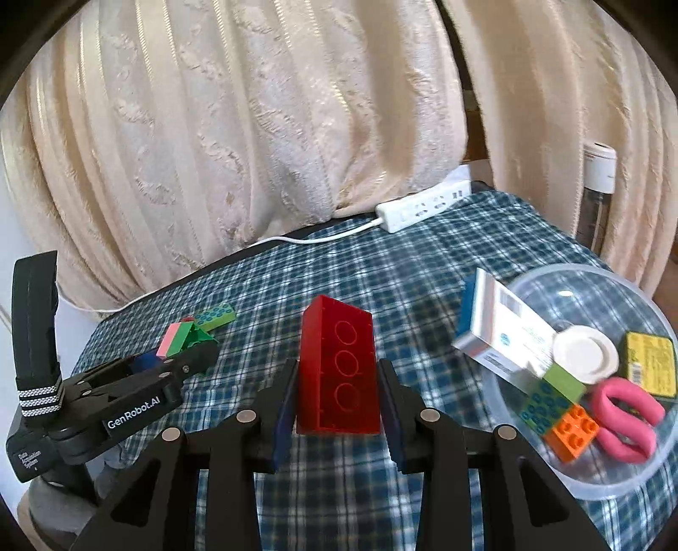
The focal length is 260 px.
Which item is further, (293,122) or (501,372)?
(293,122)

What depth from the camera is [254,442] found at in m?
0.068

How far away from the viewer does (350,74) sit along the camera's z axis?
32.8 cm

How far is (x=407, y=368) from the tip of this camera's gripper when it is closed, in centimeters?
10.9

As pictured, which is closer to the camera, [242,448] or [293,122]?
[242,448]

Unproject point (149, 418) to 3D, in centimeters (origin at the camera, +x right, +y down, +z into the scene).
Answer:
(-9.2, 5.8, 9.1)

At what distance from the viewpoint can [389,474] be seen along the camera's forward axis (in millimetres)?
153

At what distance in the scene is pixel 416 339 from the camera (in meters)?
0.238

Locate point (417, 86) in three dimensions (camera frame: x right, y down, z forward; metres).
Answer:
(0.104, -0.286, 0.256)

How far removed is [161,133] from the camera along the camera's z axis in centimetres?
33.9

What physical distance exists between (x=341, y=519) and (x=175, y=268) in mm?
623

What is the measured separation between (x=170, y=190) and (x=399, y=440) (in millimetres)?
573

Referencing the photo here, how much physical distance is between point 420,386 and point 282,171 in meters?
0.362

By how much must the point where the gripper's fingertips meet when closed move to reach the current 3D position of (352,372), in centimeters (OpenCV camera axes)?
(0.4, -0.4, -1.9)

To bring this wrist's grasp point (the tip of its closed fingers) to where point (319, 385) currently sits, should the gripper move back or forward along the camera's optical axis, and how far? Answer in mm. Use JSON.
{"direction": "back", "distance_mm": 29}

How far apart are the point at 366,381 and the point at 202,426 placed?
21.9cm

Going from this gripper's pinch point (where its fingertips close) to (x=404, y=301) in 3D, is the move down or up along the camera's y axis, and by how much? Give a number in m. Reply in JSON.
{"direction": "up", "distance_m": 0.032}

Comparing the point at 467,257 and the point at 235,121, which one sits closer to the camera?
the point at 467,257

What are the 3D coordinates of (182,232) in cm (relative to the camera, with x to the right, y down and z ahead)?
(-35.1, -14.5, 49.1)

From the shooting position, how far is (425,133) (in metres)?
0.302

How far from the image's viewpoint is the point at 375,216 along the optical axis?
1.522 feet

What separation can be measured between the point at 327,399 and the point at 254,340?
0.235 m

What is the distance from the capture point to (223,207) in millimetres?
462

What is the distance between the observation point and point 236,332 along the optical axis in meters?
0.333

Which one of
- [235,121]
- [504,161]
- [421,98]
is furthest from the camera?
[504,161]

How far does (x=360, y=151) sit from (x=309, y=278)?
0.857 ft

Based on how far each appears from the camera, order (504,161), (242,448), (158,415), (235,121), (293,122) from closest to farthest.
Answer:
1. (242,448)
2. (158,415)
3. (293,122)
4. (235,121)
5. (504,161)
